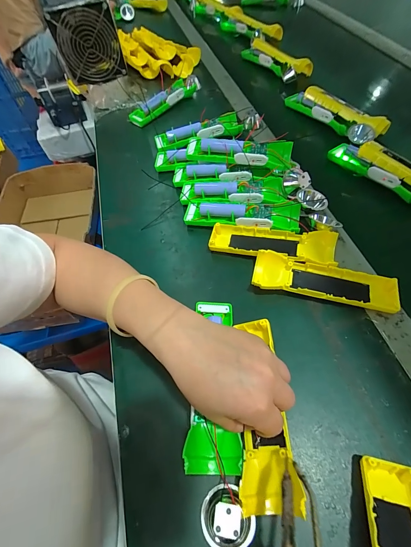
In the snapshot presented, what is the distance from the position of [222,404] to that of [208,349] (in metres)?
0.039

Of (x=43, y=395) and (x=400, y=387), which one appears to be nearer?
(x=43, y=395)

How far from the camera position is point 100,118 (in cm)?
60.3

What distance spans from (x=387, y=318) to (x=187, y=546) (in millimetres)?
297

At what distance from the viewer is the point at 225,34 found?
2.772ft

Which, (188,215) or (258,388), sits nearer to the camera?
(258,388)

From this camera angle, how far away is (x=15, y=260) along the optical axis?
0.769ft

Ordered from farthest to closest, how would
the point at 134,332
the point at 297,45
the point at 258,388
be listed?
the point at 297,45, the point at 134,332, the point at 258,388

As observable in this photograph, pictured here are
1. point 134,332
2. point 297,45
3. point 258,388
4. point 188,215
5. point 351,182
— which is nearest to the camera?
point 258,388

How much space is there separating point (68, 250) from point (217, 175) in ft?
0.834

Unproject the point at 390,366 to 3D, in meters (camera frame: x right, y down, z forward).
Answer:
(0.194, 0.098, 0.283)

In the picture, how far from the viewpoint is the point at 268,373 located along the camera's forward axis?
0.201 metres

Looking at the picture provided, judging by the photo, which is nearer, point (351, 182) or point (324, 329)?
point (324, 329)

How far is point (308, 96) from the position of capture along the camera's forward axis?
53.0cm

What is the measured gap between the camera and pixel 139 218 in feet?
1.389

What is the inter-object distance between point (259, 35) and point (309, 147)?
41.0cm

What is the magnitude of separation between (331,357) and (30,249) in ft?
1.066

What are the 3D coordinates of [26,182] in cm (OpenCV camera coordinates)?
(-47.5, -24.1, 71.5)

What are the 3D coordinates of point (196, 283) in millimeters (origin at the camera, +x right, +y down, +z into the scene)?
(-12, 13, 358)

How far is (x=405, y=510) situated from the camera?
0.710 feet

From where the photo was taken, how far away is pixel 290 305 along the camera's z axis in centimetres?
33.0

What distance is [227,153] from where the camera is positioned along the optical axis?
0.418m

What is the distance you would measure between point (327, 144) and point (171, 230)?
1.214 ft
